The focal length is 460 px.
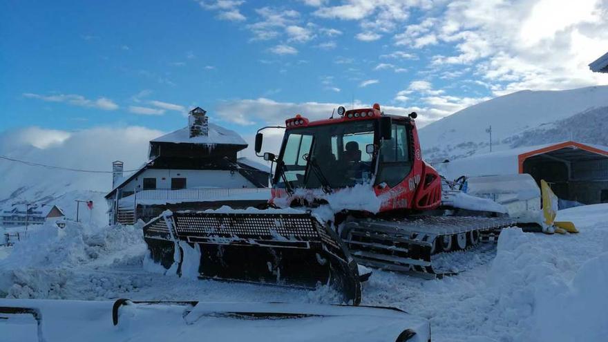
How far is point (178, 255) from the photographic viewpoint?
20.1ft

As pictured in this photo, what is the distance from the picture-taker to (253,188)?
34.3 metres

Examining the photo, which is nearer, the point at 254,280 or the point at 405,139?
the point at 254,280

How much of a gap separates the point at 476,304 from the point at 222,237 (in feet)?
9.31

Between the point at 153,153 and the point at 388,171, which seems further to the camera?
the point at 153,153

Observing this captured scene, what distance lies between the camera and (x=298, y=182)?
24.4ft

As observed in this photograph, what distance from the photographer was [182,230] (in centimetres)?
601

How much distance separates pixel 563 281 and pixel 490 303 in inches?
29.3

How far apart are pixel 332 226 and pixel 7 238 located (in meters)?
20.3

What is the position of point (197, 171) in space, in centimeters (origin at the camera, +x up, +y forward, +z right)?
(-5, 3466, -796)

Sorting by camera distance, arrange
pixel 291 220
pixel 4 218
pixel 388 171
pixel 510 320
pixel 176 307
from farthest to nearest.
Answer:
1. pixel 4 218
2. pixel 388 171
3. pixel 291 220
4. pixel 510 320
5. pixel 176 307

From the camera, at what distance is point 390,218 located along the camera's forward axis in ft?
23.1

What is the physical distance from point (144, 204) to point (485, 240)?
78.7ft

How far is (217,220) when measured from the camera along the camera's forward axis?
17.8ft

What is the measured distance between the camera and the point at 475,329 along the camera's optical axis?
12.4 ft

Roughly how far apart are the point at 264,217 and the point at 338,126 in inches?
113

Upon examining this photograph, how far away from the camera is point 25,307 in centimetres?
280

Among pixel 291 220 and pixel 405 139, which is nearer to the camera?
pixel 291 220

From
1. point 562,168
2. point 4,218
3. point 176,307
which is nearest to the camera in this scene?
point 176,307

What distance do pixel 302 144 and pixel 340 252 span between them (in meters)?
3.48

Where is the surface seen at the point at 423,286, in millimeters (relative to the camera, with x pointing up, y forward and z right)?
(-1346, 5426, 1391)

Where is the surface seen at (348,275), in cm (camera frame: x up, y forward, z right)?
(-97, 432, 41)

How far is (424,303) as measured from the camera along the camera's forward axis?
467 centimetres
